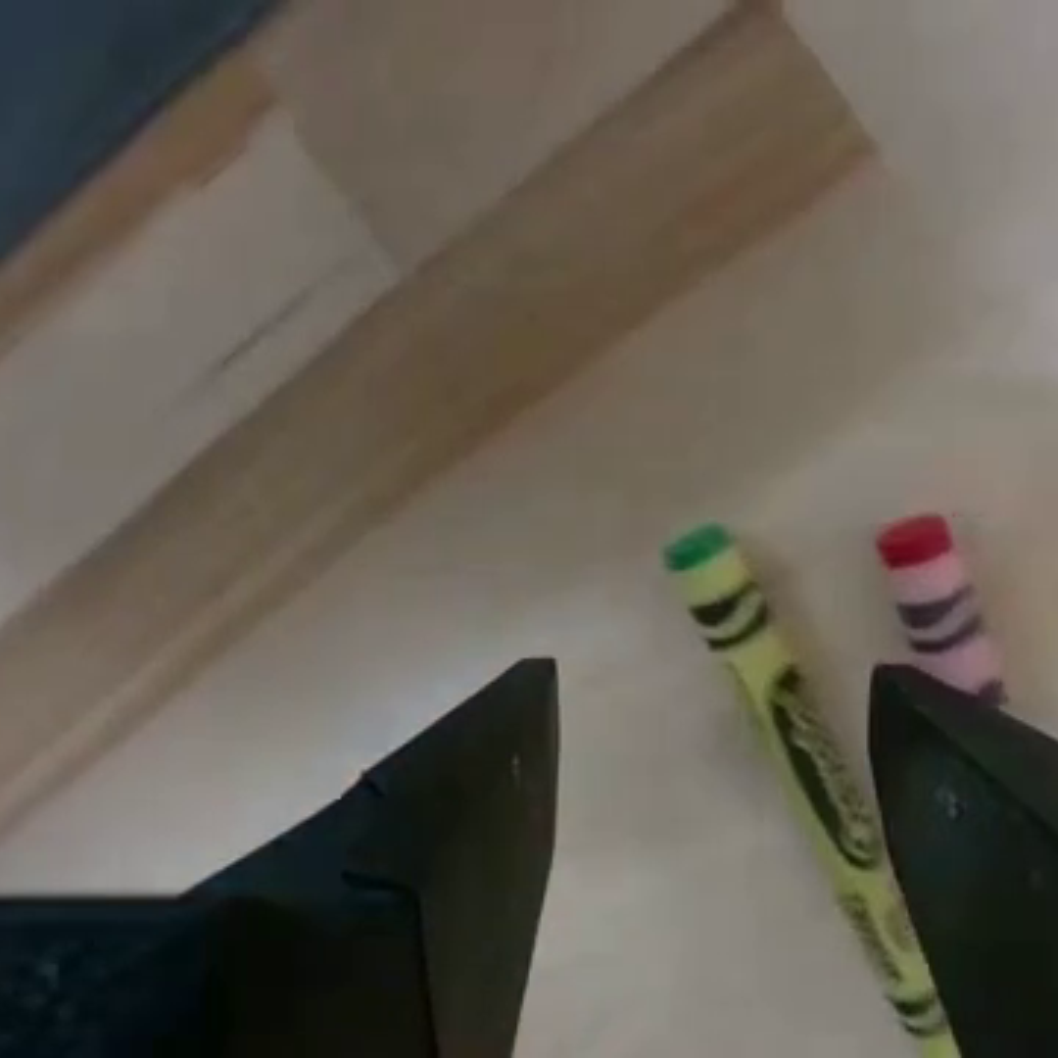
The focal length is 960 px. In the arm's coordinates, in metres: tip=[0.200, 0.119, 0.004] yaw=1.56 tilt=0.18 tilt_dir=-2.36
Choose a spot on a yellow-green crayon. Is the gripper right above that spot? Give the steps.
Yellow-green crayon: pixel (797, 739)
Going straight down, the gripper lands at: (722, 676)
Error right in the image ≈ 0.010 m
Error up in the image ≈ -0.009 m
Image right, in the arm's axes = (cos(yaw), sin(yaw)) = (cos(1.56), sin(1.56)) = (0.011, 1.000)
Image up, in the arm's axes = (-sin(yaw), cos(yaw)) = (-1.000, 0.011)
Move = error right × image right + error up × image up = 0.010 × (0.011, 1.000) + (-0.009) × (-1.000, 0.011) = (0.009, 0.010) m
Goal = tip + move = (0.200, 0.119) + (0.009, 0.010) = (0.209, 0.129) m
Length of the move = √(0.009² + 0.010²) = 0.013 m
Lined up (within 0.02 m)? 0.013 < 0.02, so yes
